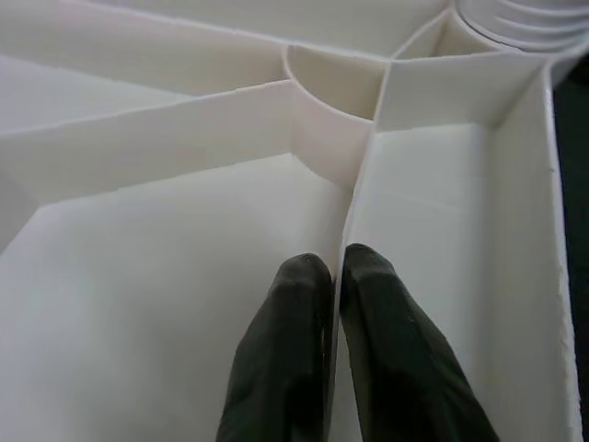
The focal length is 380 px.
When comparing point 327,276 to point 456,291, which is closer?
point 327,276

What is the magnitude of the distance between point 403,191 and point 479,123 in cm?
5.1

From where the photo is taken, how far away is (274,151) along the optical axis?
0.501ft

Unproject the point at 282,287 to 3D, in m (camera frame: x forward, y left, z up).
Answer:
(0.073, 0.003, -0.013)

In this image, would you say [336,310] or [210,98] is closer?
[336,310]

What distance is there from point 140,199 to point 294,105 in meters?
0.07

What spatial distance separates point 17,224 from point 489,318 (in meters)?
0.17

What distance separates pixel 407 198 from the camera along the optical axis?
0.458 feet

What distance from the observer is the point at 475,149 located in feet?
0.50

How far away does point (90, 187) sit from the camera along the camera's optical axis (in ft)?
0.49

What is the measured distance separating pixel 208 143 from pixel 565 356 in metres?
0.13

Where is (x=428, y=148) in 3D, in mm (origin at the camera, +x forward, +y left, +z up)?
(152, -53, 29)

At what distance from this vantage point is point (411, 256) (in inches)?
5.02

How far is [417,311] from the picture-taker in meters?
0.07

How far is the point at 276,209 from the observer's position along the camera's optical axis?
0.474 feet

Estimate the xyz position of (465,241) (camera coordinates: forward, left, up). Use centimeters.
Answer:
(13.0, -5.8, -0.7)

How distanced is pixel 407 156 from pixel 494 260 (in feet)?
0.17

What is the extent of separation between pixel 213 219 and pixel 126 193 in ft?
0.13

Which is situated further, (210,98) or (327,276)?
(210,98)

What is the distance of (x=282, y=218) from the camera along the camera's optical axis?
0.465ft

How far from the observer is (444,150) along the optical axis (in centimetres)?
15.2
